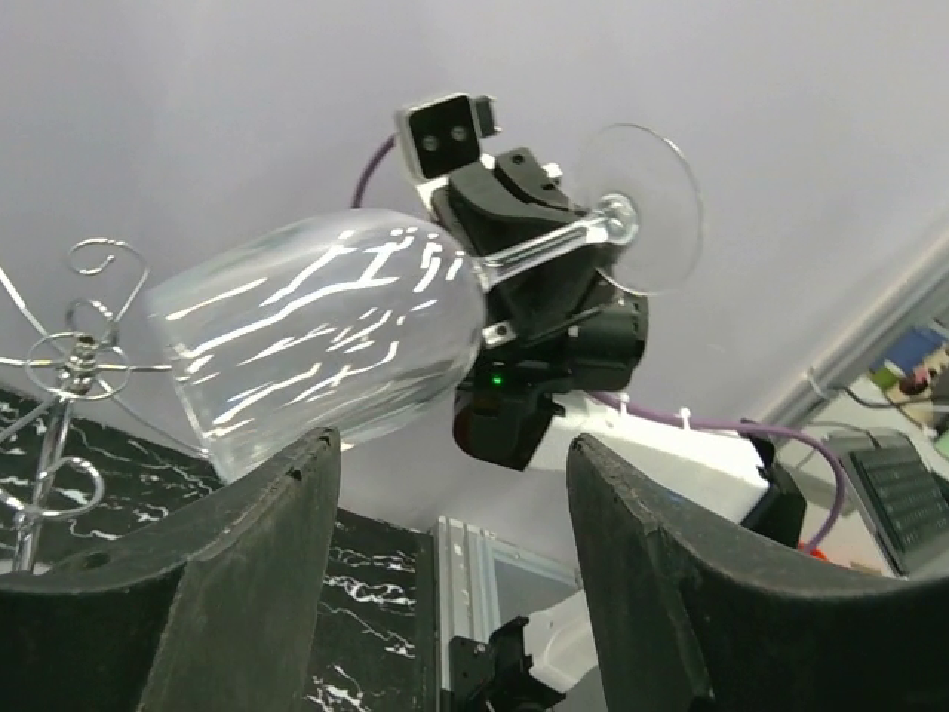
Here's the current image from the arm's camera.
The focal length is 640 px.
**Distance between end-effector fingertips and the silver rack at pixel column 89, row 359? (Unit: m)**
The distance separating the silver rack at pixel column 89, row 359 from the fingertips is 0.317 meters.

